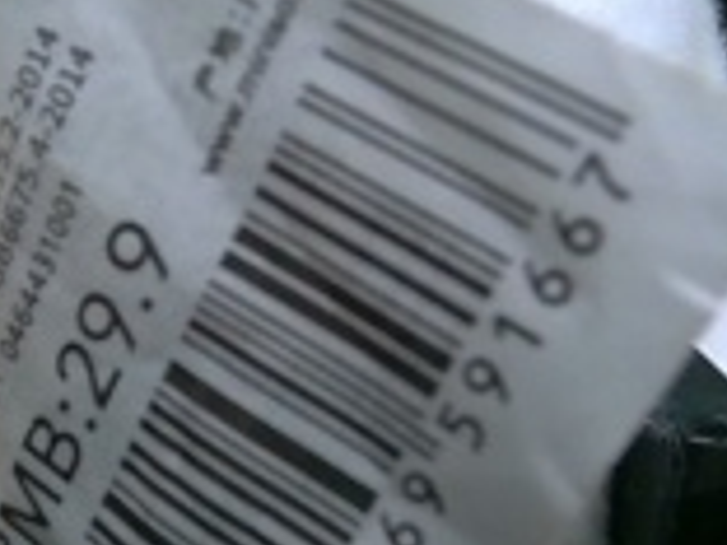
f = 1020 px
> How much distance separates the camera from the point at (x=263, y=53)?
Approximately 5.7 cm
> Find the depth of the point at (x=277, y=510).
Approximately 6.0 cm
> What distance is the point at (x=34, y=319) from the camera at?
Approximately 6.5 cm
> Tell me how far into the scene the point at (x=48, y=491) sits, measured from the camera.
Approximately 6.6 cm
> Estimate how far from the lens the point at (x=53, y=393) is.
Approximately 6.5 cm
